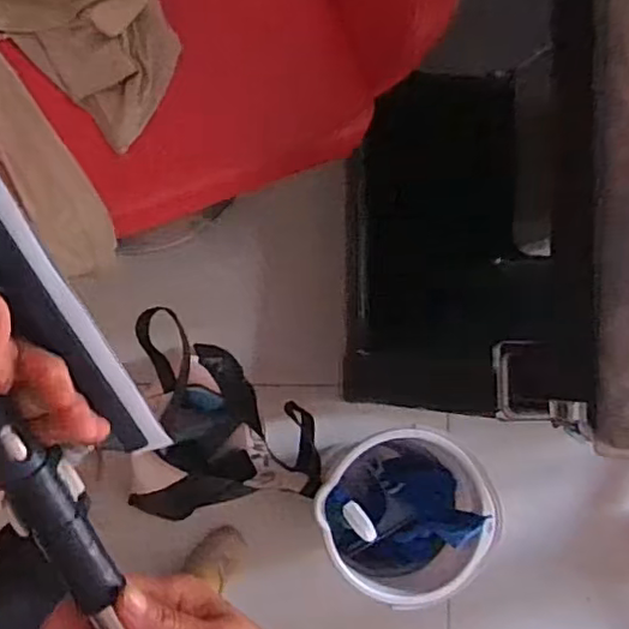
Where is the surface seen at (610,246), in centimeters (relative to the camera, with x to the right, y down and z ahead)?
(24.5, -5.5, 63.5)

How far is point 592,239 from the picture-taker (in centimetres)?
65.3

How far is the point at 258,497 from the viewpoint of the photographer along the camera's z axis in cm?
130.1

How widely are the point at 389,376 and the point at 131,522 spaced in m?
0.64

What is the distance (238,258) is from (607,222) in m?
0.76

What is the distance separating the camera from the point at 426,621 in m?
1.31

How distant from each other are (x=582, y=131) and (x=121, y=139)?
49.3 cm

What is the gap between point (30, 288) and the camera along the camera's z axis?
10.53 inches

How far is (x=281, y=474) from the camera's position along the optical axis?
121.4cm

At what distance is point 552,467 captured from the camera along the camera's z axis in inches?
62.66

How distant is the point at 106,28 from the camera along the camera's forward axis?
78.5cm

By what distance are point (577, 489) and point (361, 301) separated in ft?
2.32

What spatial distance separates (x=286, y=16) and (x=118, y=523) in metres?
1.01

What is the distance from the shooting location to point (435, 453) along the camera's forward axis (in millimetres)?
1169

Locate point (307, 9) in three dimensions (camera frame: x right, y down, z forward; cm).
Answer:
(-1.7, -38.0, 88.7)

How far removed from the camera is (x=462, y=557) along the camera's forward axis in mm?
1075

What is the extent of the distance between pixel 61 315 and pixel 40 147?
0.57 metres

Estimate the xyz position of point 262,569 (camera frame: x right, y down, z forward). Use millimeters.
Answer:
(-110, 504, 1298)
